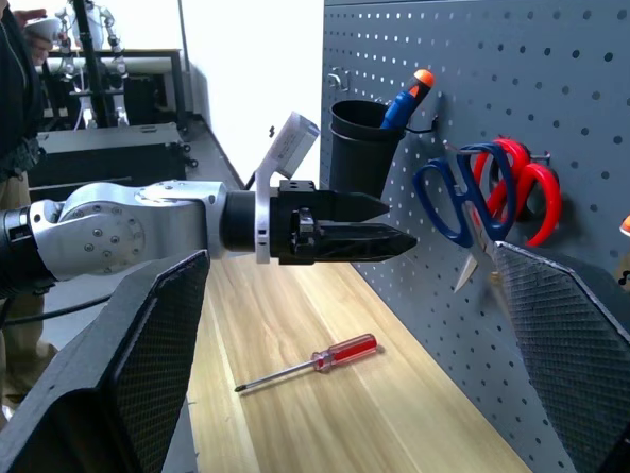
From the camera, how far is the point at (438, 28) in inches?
15.4
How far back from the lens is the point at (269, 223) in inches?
12.1
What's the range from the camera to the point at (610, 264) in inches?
10.9
